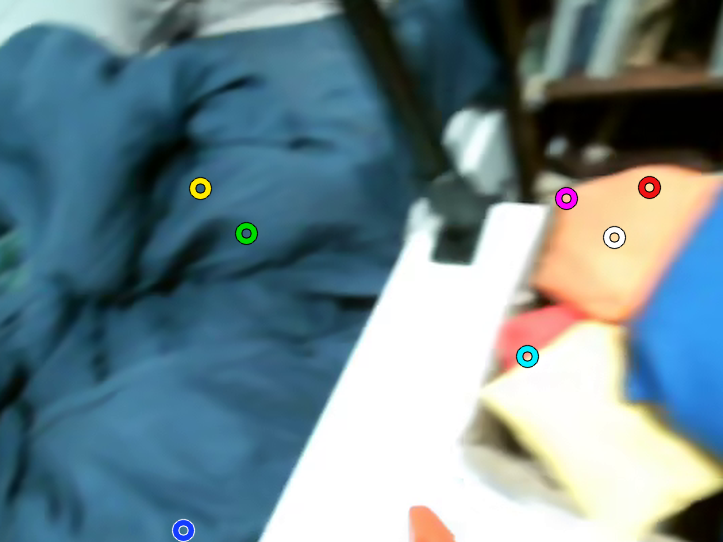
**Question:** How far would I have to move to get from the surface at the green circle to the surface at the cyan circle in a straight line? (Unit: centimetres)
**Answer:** 31.2cm

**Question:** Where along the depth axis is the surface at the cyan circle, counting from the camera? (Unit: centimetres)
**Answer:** 19.2cm

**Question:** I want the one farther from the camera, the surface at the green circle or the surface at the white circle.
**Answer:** the surface at the green circle

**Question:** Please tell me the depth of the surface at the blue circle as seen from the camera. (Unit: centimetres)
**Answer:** 34.2cm

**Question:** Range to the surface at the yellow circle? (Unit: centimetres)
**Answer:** 47.0cm

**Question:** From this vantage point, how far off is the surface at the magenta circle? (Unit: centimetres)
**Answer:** 21.2cm

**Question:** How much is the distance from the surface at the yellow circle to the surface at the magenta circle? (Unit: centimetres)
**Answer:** 36.3cm

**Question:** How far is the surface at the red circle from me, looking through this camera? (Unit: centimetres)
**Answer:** 17.2cm

